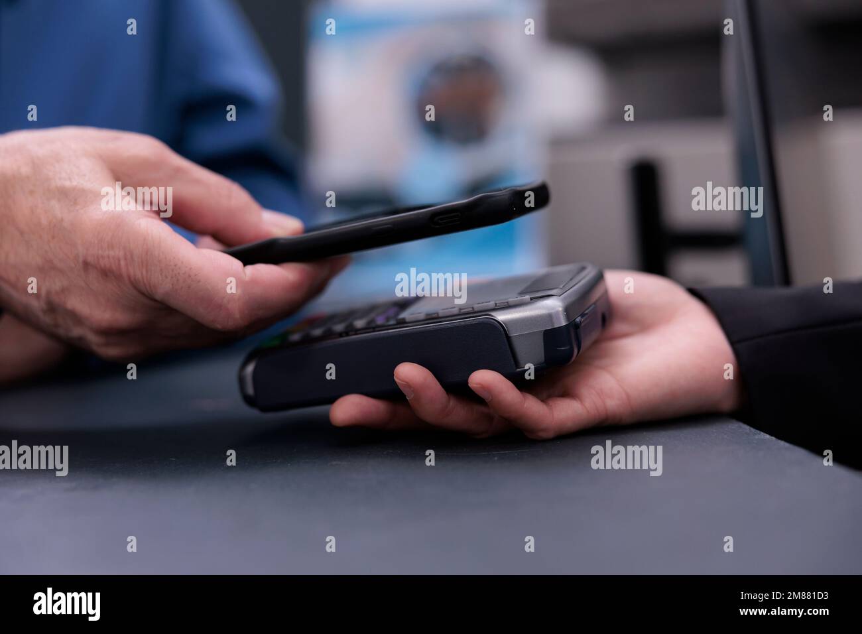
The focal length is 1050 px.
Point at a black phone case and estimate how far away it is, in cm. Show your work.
Location: (396, 226)
Edge pixels: (225, 252), (548, 197)
Size in pixels = sqrt((548 - 225)**2 + (252 - 197)**2) = 328 px
True size ~ 14.0 cm
Depth = focal length * true size / size in pixels = 1050 * 14.0 / 328 = 44.8 cm
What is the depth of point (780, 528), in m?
0.332
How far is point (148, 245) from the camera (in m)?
0.460
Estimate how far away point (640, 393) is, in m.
0.458
